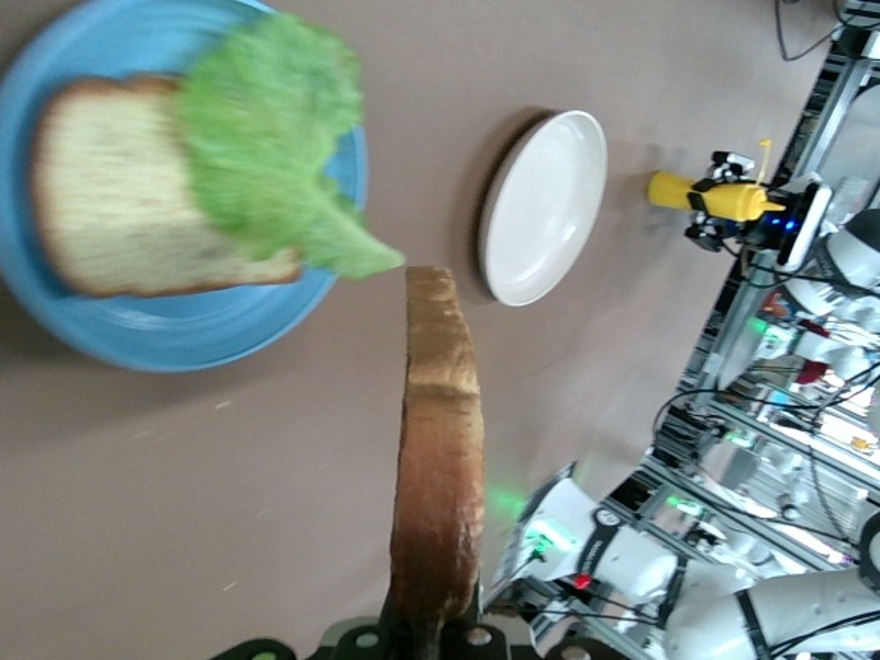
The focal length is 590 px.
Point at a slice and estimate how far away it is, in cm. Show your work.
Location: (123, 227)
Opposite edges: (150, 76), (173, 295)
Size in the image = √((173 − 150)² + (295 − 76)²) = 220 px
Actual size ≈ 10.9 cm
Distance = focal length × actual size ÷ size in the image = 590 × 10.9 ÷ 220 = 29.2 cm
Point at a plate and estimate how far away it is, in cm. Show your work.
Location: (544, 200)
Opposite edges: (500, 300), (583, 113)
Size in the image = √((583 − 500)² + (300 − 113)²) = 205 px
Actual size ≈ 19.9 cm
Distance = focal length × actual size ÷ size in the image = 590 × 19.9 ÷ 205 = 57.3 cm
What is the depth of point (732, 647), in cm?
91.7
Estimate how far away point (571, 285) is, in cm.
79.4
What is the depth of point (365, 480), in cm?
61.0
